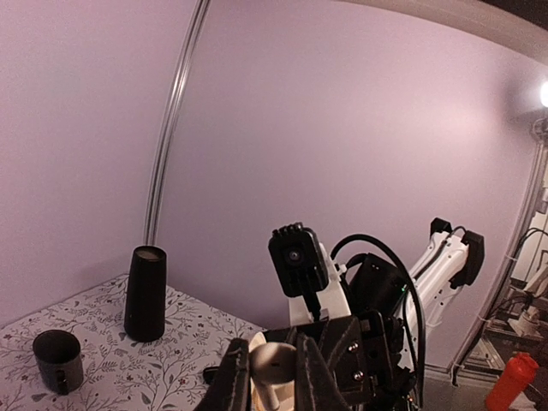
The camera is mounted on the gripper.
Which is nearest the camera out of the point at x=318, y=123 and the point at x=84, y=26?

point at x=84, y=26

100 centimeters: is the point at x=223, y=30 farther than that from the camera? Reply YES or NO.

NO.

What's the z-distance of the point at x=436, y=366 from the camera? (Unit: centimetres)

67

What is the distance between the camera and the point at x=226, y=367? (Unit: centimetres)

7

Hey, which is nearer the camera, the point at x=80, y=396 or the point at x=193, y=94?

point at x=80, y=396

